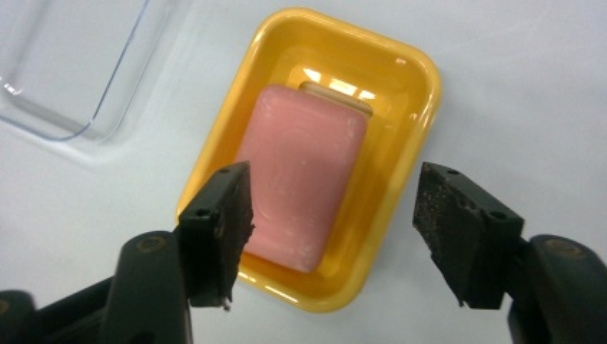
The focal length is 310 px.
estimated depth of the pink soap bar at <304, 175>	0.136 metres
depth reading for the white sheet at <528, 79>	0.171 metres
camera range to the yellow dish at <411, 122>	0.145 metres
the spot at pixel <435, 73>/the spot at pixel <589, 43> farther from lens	the spot at pixel <589, 43>
